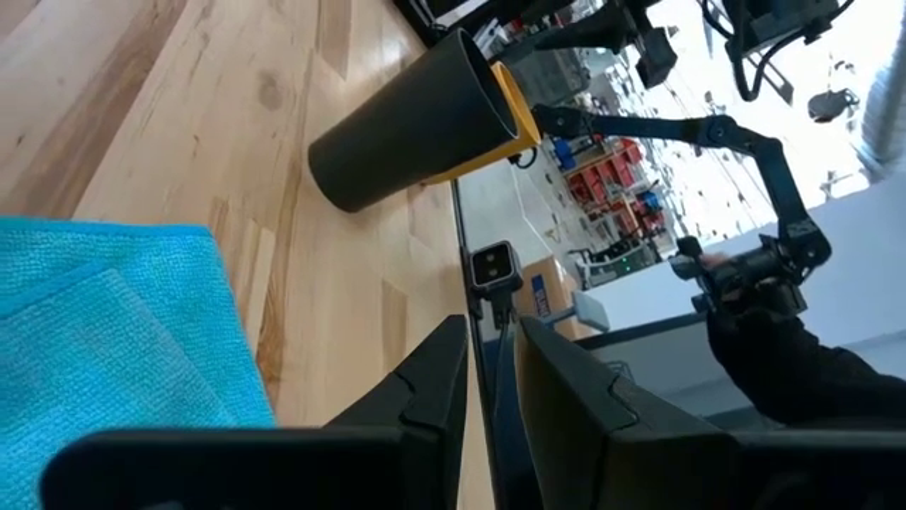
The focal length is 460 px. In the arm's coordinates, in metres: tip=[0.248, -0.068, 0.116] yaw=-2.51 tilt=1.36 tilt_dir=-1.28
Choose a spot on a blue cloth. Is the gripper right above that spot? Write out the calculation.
Blue cloth: pixel (123, 354)
Going straight down, the gripper lands at: (154, 469)
Gap right in the picture ≈ -0.033 m
Gap up in the picture ≈ 0.025 m
Picture right, in the arm's axes = (cos(yaw), sin(yaw)) = (cos(-2.51), sin(-2.51)) = (-0.807, -0.590)
Picture up, in the arm's axes = (-sin(yaw), cos(yaw)) = (0.590, -0.807)
Move = gap right · picture right + gap up · picture up = -0.033 · (-0.807, -0.590) + 0.025 · (0.590, -0.807) = (0.041, -0.001) m
New position = tip + move = (0.248, -0.068) + (0.041, -0.001) = (0.289, -0.069) m
Length of the move = √(0.041² + (-0.001)²) = 0.041 m
Lined up (within 0.02 m)? 0.041 ≥ 0.02, so no
